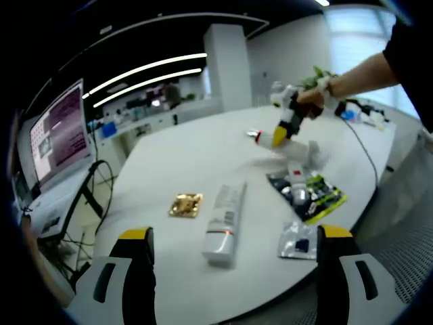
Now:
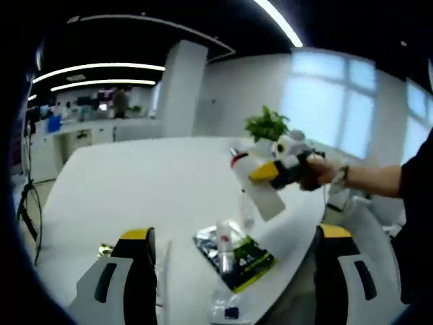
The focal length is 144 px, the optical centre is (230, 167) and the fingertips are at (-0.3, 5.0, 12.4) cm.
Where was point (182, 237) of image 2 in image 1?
[256, 179]
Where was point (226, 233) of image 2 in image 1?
[299, 169]
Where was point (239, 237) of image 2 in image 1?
[310, 176]
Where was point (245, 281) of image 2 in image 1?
[316, 214]
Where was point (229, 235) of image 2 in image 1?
[300, 170]
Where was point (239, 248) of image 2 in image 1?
[311, 184]
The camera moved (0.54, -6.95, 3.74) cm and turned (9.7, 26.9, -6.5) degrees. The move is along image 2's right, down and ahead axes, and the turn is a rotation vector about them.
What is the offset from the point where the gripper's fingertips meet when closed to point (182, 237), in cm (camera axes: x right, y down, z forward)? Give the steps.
Match in image 1: (256, 179)
Lens distortion: too large to triangulate
Estimated depth ≈ 26.4 cm
Right of the camera ≈ -10.1 cm
Down from the camera ≈ 14.8 cm
From the fingertips = (right, down, depth) − fingertips = (-10.1, 14.8, 26.4) − (-0.3, 5.0, 12.4) = (-9.8, 9.8, 14.0) cm
Between the fingers? no
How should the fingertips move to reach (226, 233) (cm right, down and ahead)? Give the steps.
Match in image 1: (299, 169)
Lens distortion: too large to triangulate
Estimated depth ≈ 26.0 cm
Right of the camera ≈ -0.7 cm
Down from the camera ≈ 13.0 cm
From the fingertips = (right, down, depth) − fingertips = (-0.7, 13.0, 26.0) − (-0.3, 5.0, 12.4) = (-0.4, 8.0, 13.6) cm
Between the fingers? no
